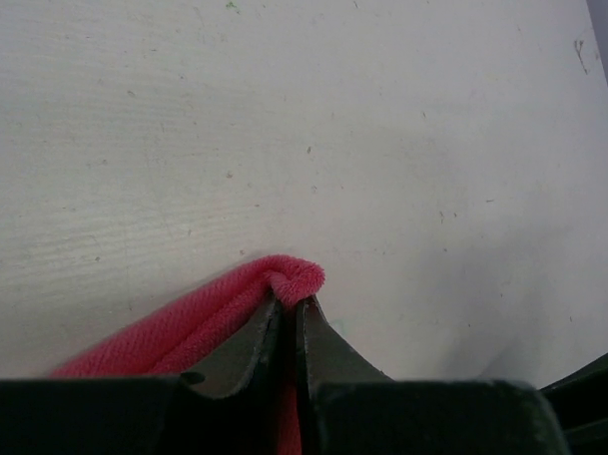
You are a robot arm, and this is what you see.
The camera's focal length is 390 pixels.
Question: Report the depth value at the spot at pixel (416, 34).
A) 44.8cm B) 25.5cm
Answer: B) 25.5cm

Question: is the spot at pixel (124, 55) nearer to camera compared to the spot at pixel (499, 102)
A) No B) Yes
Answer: B) Yes

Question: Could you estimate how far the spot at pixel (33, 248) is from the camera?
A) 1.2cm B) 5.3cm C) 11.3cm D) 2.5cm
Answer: C) 11.3cm

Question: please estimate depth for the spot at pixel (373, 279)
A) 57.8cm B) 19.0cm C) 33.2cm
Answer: B) 19.0cm

